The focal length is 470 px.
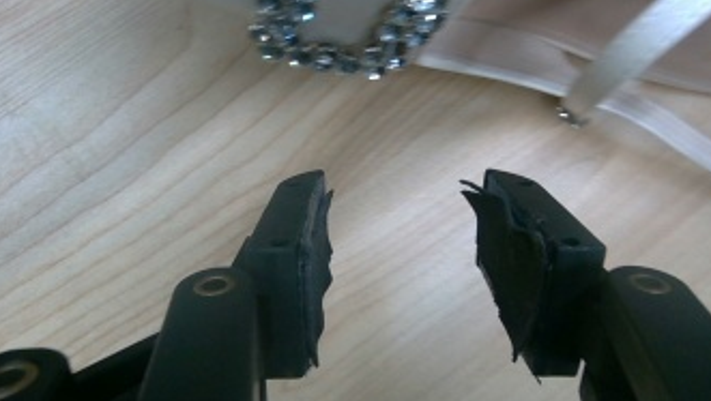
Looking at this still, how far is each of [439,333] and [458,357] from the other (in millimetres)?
12

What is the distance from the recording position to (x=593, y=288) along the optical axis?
3.12 inches

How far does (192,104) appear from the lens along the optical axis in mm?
166

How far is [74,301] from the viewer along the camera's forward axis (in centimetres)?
16.2

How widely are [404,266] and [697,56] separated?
0.14 metres

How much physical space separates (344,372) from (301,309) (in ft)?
0.33

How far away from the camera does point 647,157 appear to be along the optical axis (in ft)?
0.60

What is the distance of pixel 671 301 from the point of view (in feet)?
0.22

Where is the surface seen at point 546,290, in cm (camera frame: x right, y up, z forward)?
(3.4, -1.6, 8.0)

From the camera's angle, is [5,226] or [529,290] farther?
[5,226]

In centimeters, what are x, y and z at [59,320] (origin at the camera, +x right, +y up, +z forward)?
(-10.1, -4.1, 16.1)

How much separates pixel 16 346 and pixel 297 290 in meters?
0.14

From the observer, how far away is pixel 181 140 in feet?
0.54

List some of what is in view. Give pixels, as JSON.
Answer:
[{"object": "crystal buckle", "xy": [349, 16]}]

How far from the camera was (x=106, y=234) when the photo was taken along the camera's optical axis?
163 millimetres

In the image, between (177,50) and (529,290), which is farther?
(177,50)

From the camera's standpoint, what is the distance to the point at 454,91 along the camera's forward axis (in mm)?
175
